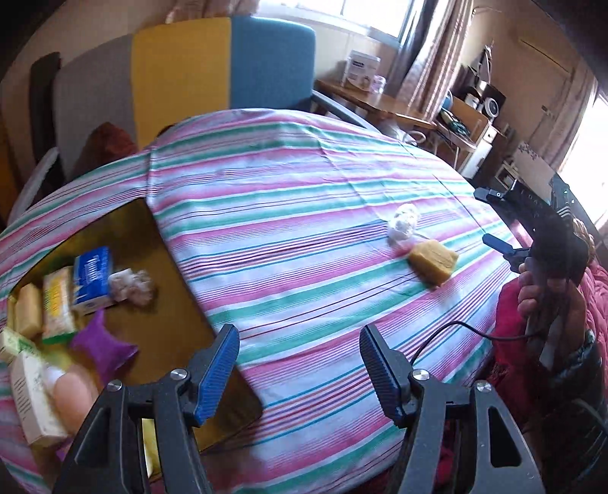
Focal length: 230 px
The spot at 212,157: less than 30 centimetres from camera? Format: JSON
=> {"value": false}
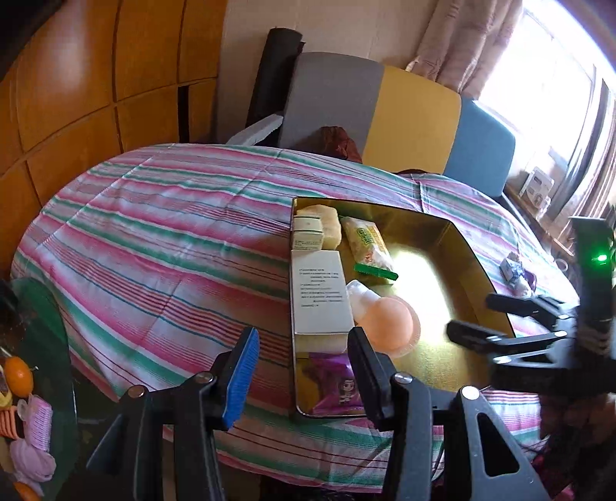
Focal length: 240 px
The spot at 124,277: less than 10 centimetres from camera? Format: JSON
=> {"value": false}
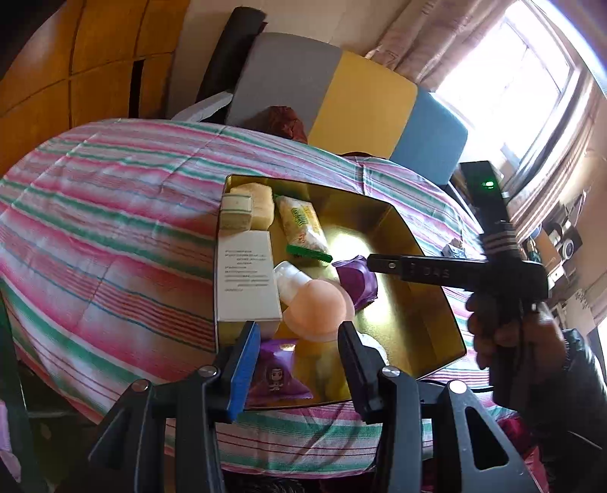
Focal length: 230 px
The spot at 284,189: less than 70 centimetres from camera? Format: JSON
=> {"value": true}
